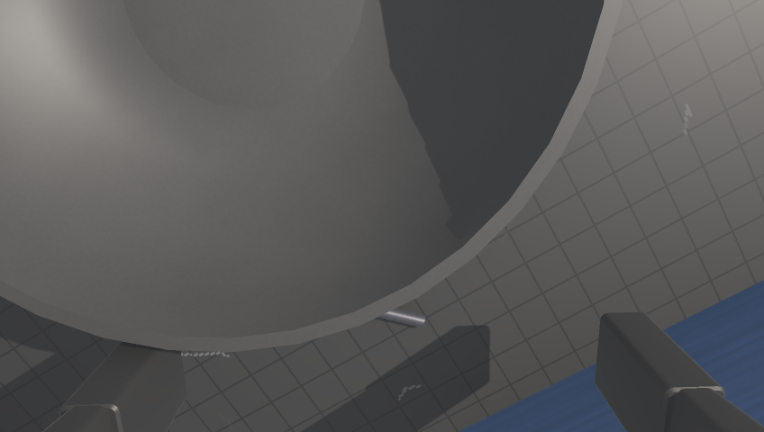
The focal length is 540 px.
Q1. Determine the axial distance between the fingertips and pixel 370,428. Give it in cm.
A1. 3 cm

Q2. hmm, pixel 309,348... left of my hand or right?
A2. left

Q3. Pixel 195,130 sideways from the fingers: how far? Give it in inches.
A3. left 2 in

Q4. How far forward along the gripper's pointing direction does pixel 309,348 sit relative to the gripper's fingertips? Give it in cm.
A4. 3 cm

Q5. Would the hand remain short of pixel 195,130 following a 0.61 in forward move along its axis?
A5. yes

